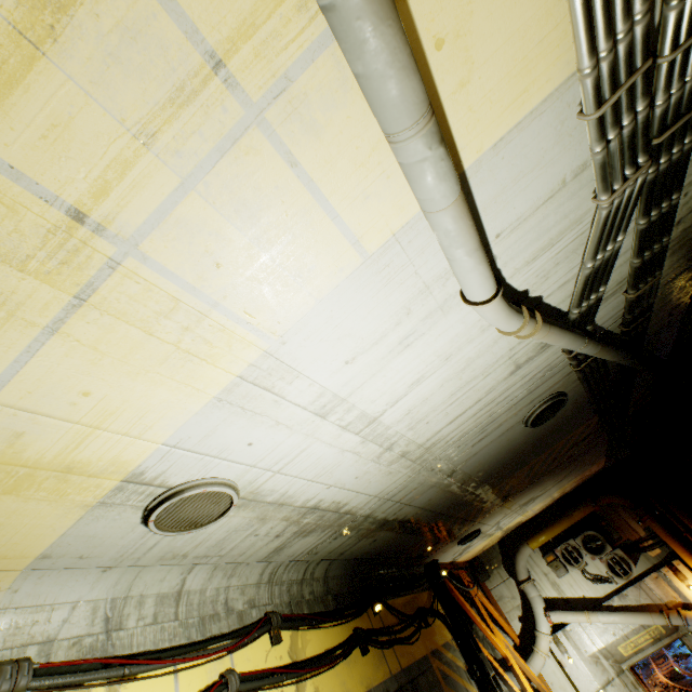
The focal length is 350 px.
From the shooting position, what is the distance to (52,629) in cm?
309

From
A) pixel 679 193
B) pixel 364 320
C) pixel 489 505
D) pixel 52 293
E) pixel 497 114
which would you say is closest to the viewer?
pixel 52 293

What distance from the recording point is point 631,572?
37.7 ft

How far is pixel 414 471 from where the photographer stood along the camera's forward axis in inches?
206

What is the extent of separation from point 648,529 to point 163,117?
56.7 ft

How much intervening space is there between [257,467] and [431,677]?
7.05 m

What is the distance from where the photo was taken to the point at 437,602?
366 inches

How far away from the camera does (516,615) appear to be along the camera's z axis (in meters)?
13.0

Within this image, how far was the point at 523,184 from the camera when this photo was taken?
8.11ft

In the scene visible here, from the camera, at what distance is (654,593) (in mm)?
11242

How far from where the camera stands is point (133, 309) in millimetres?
1886

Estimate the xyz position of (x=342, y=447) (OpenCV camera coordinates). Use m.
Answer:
(-0.04, 1.12, 3.82)

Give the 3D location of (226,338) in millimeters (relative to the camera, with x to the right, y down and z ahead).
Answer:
(-781, -46, 2262)

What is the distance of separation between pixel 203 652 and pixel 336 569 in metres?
3.18

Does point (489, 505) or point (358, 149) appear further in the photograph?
point (489, 505)

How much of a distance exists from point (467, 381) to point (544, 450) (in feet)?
16.7

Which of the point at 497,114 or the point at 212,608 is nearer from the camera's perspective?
the point at 497,114

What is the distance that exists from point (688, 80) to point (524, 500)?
36.5ft

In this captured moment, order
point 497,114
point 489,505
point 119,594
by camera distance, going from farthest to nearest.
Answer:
1. point 489,505
2. point 119,594
3. point 497,114

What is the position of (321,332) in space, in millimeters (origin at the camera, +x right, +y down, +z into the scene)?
(-181, -101, 2578)

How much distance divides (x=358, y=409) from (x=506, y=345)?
185 cm

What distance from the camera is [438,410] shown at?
4223 mm

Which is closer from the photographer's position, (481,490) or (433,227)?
(433,227)
